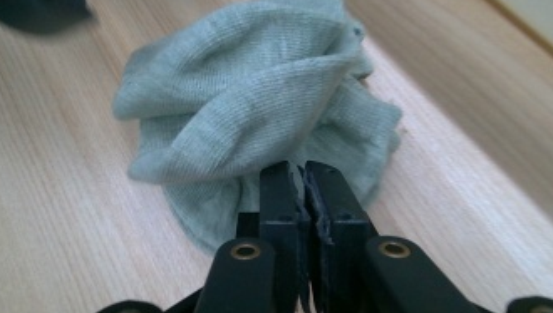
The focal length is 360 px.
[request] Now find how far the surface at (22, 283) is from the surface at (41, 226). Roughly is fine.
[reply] A string stretched from the surface at (41, 226) to the surface at (22, 283) would measure 2 centimetres.
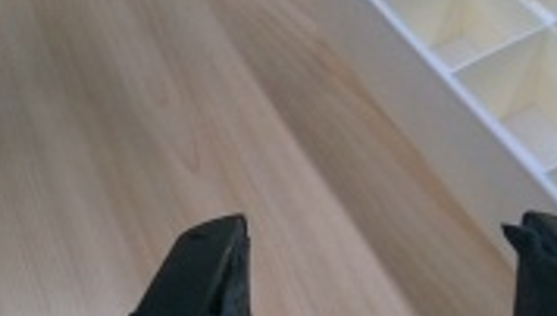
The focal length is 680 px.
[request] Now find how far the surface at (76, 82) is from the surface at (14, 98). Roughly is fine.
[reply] A string stretched from the surface at (14, 98) to the surface at (76, 82) would measure 3 centimetres.
